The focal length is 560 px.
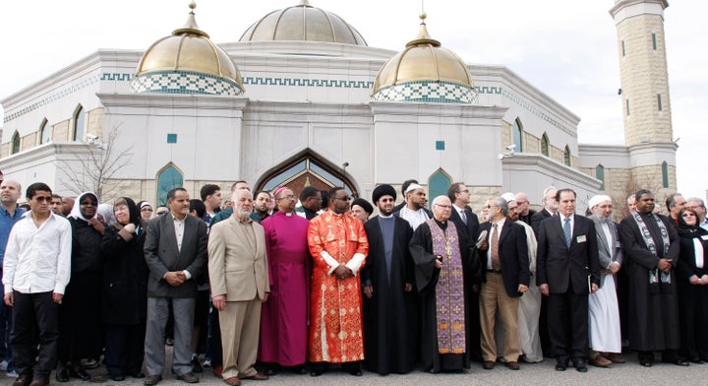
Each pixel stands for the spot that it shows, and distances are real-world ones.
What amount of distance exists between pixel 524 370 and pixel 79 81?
693 inches

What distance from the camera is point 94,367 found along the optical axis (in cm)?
503

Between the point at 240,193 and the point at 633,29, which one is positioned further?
the point at 633,29

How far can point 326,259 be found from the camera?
4820 millimetres

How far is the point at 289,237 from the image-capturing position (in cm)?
496

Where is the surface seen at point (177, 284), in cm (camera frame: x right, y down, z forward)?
(-144, 74, 460)

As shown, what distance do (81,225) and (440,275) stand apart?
3.13 m

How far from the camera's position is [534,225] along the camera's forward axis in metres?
6.38

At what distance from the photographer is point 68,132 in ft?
59.9

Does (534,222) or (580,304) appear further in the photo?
(534,222)

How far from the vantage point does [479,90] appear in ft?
59.8

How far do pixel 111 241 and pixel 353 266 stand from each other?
79.0 inches

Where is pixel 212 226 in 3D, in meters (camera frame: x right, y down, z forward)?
(-1.17, 0.28, 4.70)

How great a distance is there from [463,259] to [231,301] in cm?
213

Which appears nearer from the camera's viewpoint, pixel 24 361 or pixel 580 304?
pixel 24 361

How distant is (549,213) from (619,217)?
15.4 metres

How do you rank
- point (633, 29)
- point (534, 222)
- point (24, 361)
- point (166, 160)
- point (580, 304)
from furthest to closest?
point (633, 29), point (166, 160), point (534, 222), point (580, 304), point (24, 361)

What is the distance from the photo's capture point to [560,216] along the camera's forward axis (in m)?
5.41

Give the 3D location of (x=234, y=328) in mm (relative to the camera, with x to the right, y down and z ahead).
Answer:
(-963, 1090, 4547)

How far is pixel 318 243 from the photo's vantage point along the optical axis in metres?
4.91

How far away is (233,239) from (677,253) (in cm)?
419

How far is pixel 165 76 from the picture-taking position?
1283 centimetres

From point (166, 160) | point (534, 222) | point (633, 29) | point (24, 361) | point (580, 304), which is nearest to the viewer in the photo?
point (24, 361)
